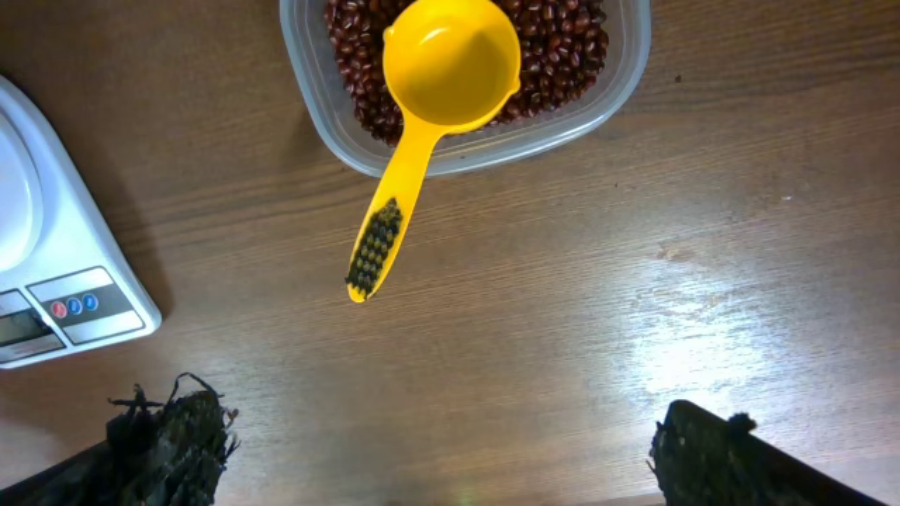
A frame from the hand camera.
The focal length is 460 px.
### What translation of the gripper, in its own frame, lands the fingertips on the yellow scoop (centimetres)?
0.2cm to the right / 7.3cm up / 17.0cm forward

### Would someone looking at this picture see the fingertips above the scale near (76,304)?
no

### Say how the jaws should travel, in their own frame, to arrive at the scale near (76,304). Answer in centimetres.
27.4cm to the left / 10.2cm down / 21.3cm forward

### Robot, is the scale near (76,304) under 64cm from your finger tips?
yes

